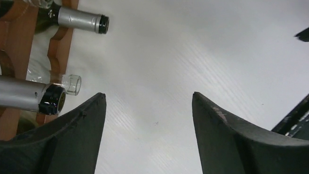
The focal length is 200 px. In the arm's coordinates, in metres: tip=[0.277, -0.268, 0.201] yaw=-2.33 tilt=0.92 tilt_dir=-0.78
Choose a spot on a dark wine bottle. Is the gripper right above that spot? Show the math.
Dark wine bottle: pixel (7, 93)
Going straight down, the gripper lands at: (147, 86)
Gap right in the picture: about -0.122 m
Gap up in the picture: about 0.001 m
Picture right, in the arm's axes = (cos(yaw), sin(yaw)) = (cos(-2.33), sin(-2.33)) = (-0.688, -0.725)
Picture up, in the arm's axes = (-sin(yaw), cos(yaw)) = (0.725, -0.688)
Move = gap right * picture right + gap up * picture up = -0.122 * (-0.688, -0.725) + 0.001 * (0.725, -0.688) = (0.085, 0.088) m
Target = tip + move = (0.277, -0.268) + (0.085, 0.088) = (0.362, -0.180) m
Length of the move = sqrt(0.085^2 + 0.088^2) = 0.122 m
Lined up (within 0.02 m)? 0.122 >= 0.02, so no
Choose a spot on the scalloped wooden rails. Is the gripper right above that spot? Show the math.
Scalloped wooden rails: pixel (9, 34)
Going straight down, the gripper lands at: (147, 86)
Gap right in the picture: about -0.124 m
Gap up in the picture: about 0.053 m
Picture right, in the arm's axes = (cos(yaw), sin(yaw)) = (cos(-2.33), sin(-2.33)) = (-0.688, -0.725)
Picture up, in the arm's axes = (-sin(yaw), cos(yaw)) = (0.725, -0.688)
Move = gap right * picture right + gap up * picture up = -0.124 * (-0.688, -0.725) + 0.053 * (0.725, -0.688) = (0.124, 0.053) m
Target = tip + move = (0.277, -0.268) + (0.124, 0.053) = (0.401, -0.215) m
Length of the move = sqrt(0.124^2 + 0.053^2) = 0.135 m
Lined up (within 0.02 m)? 0.135 >= 0.02, so no
